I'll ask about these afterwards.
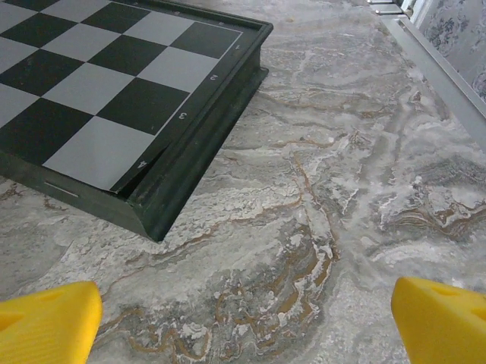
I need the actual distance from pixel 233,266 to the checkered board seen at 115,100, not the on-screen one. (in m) Approximately 0.119 metres
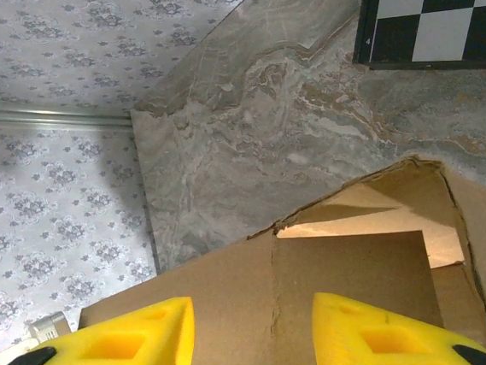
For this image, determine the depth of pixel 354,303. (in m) Approximately 0.082 metres
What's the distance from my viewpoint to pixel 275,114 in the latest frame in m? Approximately 0.468 metres
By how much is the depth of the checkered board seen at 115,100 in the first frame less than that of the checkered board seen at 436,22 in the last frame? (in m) 0.103 metres
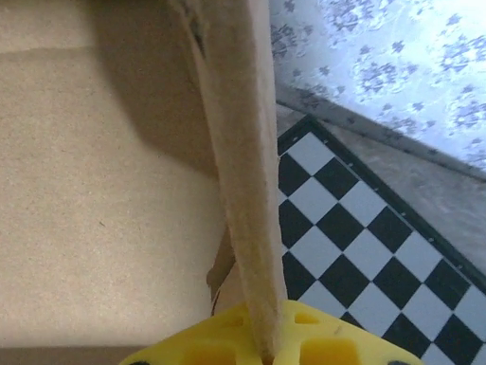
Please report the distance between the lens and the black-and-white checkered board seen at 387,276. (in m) Approximately 0.367 metres
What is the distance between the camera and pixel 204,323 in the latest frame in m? Approximately 0.080 metres
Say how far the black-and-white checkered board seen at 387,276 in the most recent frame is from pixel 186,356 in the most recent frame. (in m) Approximately 0.342 metres
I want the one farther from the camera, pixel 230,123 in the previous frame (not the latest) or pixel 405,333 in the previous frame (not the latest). Pixel 230,123 in the previous frame (not the latest)
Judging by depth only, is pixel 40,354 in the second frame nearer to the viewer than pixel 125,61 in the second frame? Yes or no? Yes
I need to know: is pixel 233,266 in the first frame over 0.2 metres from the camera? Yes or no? No
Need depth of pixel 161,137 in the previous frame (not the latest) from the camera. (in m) Approximately 0.693 metres
